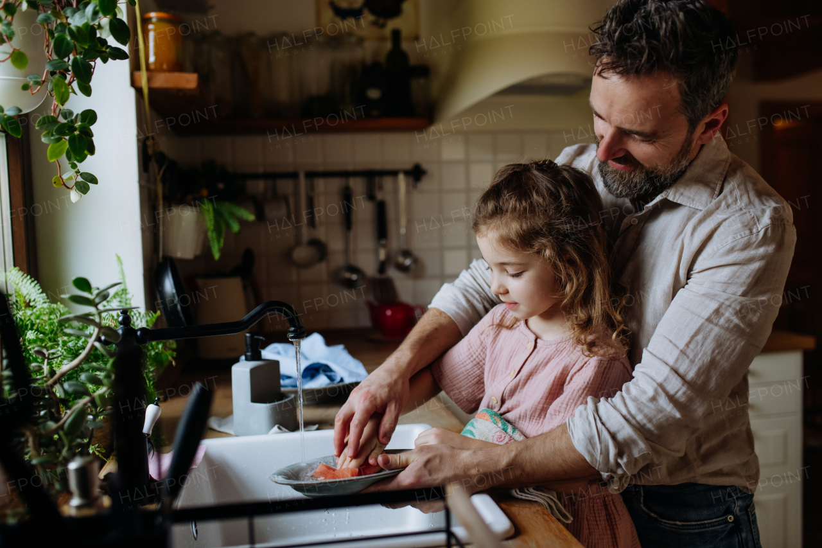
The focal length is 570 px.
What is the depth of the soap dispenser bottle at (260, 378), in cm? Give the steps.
Edge pixels: (252, 332), (258, 434)
Actual size ~ 22.0 cm
Size in pixels = sqrt((258 - 252)**2 + (434 - 332)**2) = 102 px
Distance from the camera = focal length * actual size / size in pixels = 570 * 22.0 / 102 = 122.9 cm
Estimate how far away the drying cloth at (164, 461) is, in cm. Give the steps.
Edge pixels: (148, 459), (206, 449)
Actual size ~ 9.8 cm
Size in pixels = sqrt((206 - 148)**2 + (459 - 449)**2) = 59 px
Distance from the camera = focal length * actual size / size in pixels = 570 * 9.8 / 59 = 94.7 cm
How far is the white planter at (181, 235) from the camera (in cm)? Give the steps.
Edge pixels: (184, 204), (184, 259)
Actual size ~ 15.5 cm
Size in pixels = 259 - 204 = 55 px
Distance from the camera = focal length * actual size / size in pixels = 570 * 15.5 / 55 = 160.6 cm
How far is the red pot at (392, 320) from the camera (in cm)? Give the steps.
Edge pixels: (368, 310), (425, 311)
Actual size ~ 21.1 cm
Size in pixels = sqrt((425 - 368)**2 + (311 - 310)**2) = 57 px
Distance from the camera = focal length * actual size / size in pixels = 570 * 21.1 / 57 = 211.0 cm
